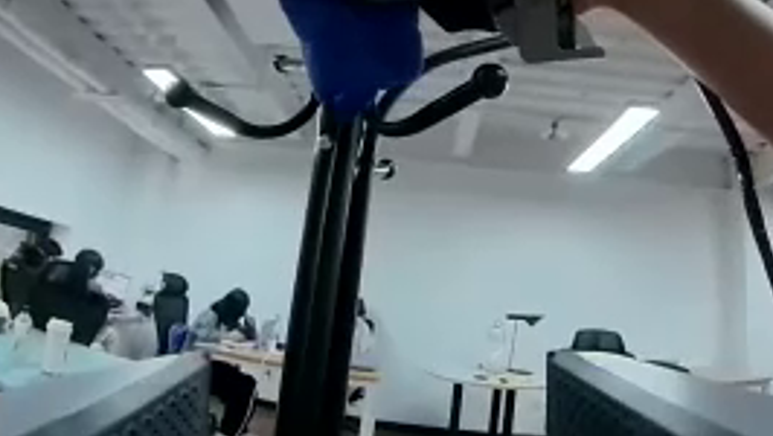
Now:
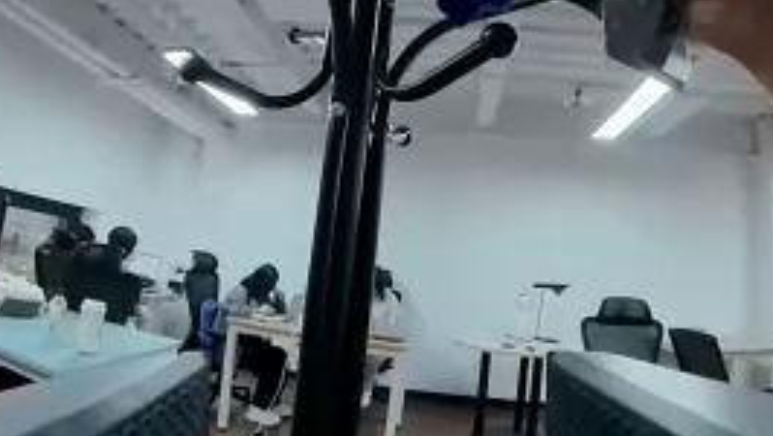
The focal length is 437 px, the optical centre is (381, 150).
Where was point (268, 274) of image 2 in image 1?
[239, 299]
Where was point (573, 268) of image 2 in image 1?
[547, 300]
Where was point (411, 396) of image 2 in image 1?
[381, 427]
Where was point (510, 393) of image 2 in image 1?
[481, 425]
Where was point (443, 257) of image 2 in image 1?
[417, 286]
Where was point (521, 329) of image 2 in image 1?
[494, 360]
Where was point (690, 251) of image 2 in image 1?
[662, 284]
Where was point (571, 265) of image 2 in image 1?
[544, 297]
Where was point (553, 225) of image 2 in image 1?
[527, 256]
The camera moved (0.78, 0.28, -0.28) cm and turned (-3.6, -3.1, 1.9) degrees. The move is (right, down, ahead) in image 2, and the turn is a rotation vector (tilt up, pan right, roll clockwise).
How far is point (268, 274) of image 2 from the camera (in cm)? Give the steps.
Match in image 1: (239, 299)
Lens distortion: too large to triangulate
Depth by eye ≈ 309.2 cm
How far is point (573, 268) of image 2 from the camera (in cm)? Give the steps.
Match in image 1: (547, 300)
Lens distortion: too large to triangulate
Depth by eye ≈ 367.5 cm
